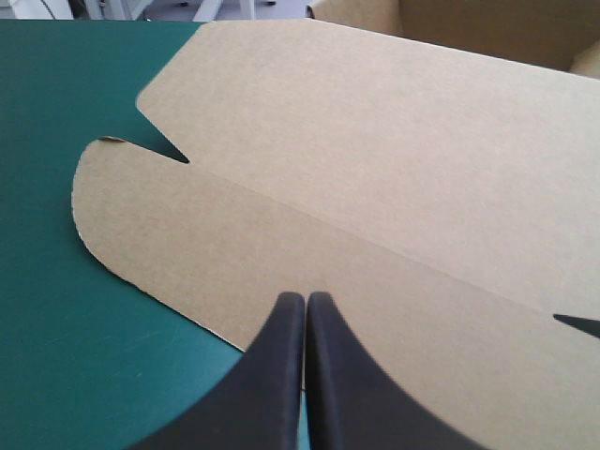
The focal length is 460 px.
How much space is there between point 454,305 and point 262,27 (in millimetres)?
305

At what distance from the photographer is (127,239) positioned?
0.351 m

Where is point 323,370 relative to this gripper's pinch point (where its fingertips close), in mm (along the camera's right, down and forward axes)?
(3, -3, -41)

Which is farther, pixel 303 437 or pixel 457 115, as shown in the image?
pixel 457 115

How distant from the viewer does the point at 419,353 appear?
0.920ft

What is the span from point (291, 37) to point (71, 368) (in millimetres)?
320

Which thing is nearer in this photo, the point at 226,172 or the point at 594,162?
the point at 594,162

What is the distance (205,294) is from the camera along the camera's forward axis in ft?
1.031

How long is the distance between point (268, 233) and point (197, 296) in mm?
72

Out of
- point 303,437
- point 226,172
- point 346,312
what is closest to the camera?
point 303,437

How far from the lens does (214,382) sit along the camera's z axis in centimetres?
27.1

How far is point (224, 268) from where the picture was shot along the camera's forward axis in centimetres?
33.0

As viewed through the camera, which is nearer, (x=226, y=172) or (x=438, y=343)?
(x=438, y=343)

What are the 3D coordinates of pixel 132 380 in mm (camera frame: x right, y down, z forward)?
(-97, 104, 273)

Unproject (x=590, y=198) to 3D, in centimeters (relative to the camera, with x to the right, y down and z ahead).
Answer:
(18.6, -0.3, 29.9)

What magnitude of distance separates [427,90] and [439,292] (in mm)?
158

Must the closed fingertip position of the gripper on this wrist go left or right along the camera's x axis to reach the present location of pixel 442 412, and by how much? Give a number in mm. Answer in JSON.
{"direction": "right", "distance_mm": 77}

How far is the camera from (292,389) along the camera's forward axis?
2.99 inches

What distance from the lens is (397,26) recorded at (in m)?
0.624

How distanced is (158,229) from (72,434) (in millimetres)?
150

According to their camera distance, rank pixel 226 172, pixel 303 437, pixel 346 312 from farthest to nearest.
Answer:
pixel 226 172, pixel 346 312, pixel 303 437

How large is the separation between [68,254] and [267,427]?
0.326m

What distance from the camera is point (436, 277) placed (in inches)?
12.53

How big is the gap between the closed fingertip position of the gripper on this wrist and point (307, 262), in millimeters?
211

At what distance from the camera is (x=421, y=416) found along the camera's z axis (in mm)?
68

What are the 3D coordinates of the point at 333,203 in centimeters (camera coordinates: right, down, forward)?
(2.6, 0.1, 34.4)

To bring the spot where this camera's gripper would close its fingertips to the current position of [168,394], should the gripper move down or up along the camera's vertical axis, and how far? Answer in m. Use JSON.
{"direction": "down", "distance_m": 0.077}
